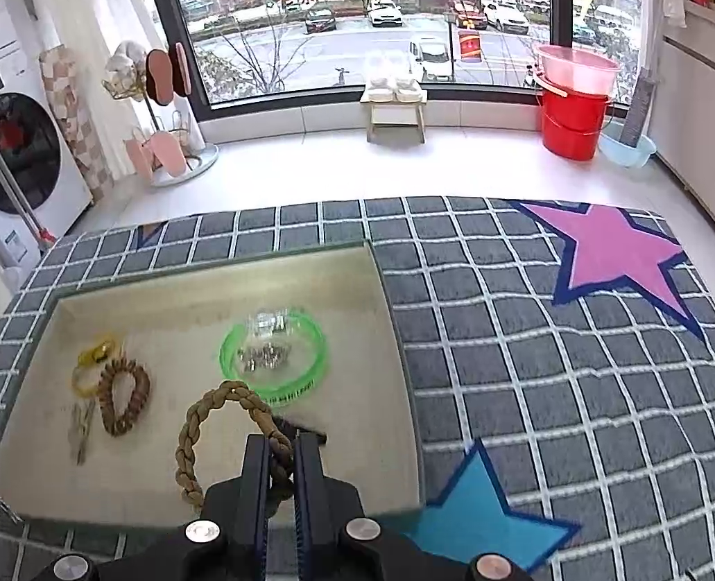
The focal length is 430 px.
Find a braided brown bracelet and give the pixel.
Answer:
(212, 422)

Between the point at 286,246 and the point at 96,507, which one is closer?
the point at 96,507

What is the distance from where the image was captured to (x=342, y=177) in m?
1.59

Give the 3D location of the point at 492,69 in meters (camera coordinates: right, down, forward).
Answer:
(0.668, -1.035, 1.748)

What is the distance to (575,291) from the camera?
0.33 metres

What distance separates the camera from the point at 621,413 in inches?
9.73

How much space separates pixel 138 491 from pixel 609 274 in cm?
41.8

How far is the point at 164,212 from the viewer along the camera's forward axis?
153.6 centimetres

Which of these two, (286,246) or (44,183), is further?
(44,183)

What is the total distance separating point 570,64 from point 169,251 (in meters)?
1.67

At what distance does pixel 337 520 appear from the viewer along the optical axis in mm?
75

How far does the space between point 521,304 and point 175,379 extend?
270mm

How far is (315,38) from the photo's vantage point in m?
1.71

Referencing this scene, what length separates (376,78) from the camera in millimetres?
1706

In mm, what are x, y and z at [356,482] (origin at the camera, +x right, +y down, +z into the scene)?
(2, 110, 228)

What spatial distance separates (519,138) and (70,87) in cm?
196.4

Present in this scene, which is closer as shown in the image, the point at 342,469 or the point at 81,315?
the point at 342,469

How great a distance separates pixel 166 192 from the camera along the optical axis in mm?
1657
